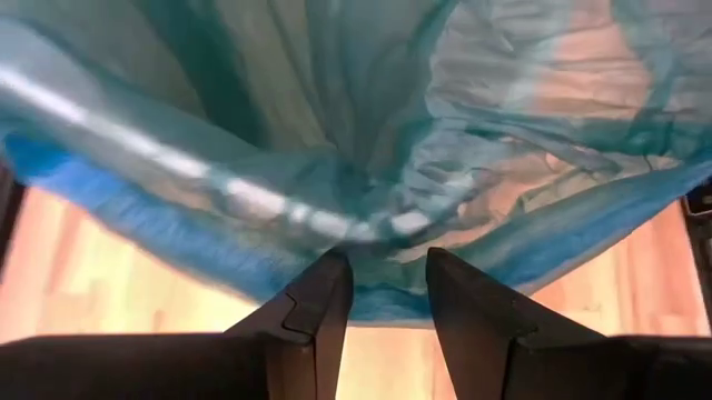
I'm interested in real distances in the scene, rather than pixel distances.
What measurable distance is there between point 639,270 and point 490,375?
387 millimetres

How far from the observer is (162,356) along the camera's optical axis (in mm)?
34

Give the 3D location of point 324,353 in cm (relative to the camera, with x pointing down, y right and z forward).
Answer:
(2.8, -0.7, 6.8)

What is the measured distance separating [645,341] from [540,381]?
21 millimetres

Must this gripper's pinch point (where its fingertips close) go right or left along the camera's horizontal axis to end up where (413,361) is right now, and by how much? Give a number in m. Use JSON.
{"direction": "right", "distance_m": 0.042}

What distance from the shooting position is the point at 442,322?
9.2cm

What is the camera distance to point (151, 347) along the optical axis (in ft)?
0.113

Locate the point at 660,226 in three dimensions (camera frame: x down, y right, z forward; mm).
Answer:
(23, 311, 367)

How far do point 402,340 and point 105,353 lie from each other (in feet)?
1.131

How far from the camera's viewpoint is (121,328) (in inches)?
14.54

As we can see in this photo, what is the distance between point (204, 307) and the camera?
37.0cm

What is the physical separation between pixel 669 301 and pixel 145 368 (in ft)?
1.496

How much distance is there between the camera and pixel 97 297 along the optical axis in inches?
14.95

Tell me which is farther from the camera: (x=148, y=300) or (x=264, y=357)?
(x=148, y=300)

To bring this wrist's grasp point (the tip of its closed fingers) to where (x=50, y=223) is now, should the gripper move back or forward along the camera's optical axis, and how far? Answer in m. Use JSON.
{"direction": "forward", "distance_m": 0.298}

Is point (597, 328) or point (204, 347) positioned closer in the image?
point (204, 347)

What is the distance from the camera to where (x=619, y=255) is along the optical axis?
36.2cm

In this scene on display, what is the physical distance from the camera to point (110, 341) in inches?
1.38

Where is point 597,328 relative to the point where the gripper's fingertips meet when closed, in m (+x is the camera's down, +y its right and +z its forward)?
(0.101, 0.221, 0.235)

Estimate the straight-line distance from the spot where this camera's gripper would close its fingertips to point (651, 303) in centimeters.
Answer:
37.2

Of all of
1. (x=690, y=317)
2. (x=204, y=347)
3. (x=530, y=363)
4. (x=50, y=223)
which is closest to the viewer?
(x=204, y=347)

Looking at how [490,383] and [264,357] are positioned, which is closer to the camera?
[264,357]

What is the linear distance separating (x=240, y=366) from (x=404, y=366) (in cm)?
34.5

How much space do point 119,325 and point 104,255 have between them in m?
0.080

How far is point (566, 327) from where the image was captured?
61 mm

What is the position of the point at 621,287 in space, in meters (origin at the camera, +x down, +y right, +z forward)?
(0.083, 0.260, 0.353)

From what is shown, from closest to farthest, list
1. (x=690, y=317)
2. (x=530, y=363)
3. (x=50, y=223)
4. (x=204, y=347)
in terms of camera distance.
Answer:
(x=204, y=347) < (x=530, y=363) < (x=690, y=317) < (x=50, y=223)
